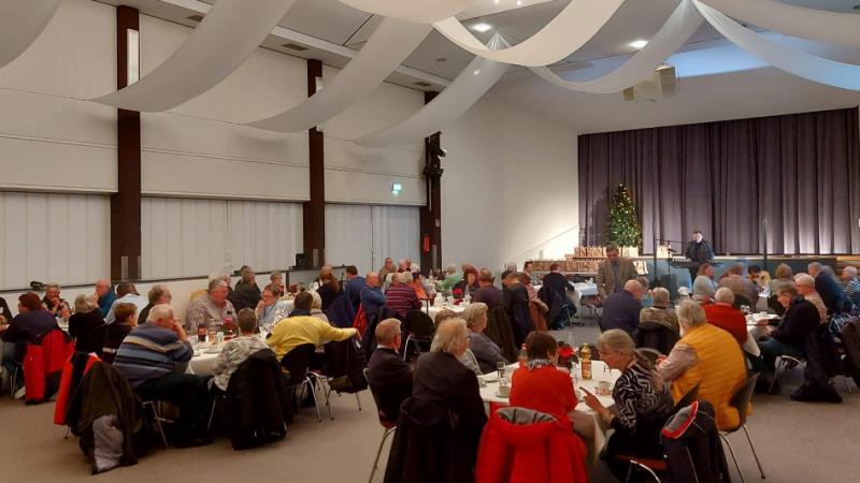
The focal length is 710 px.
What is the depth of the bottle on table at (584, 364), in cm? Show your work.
Edges: (585, 344), (585, 380)
Physical span ≈ 23.4 cm
Span in the image = 380 - 344 = 36 px
Depth = focal length * physical span / span in the image = 710 * 23.4 / 36 = 461.5 cm
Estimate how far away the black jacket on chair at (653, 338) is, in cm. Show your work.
Edges: (636, 331), (677, 341)
Physical span ≈ 34.5 cm
Span in the image = sqrt((677 - 636)^2 + (341 - 331)^2) = 42 px
Depth = focal length * physical span / span in the image = 710 * 34.5 / 42 = 583.2 cm
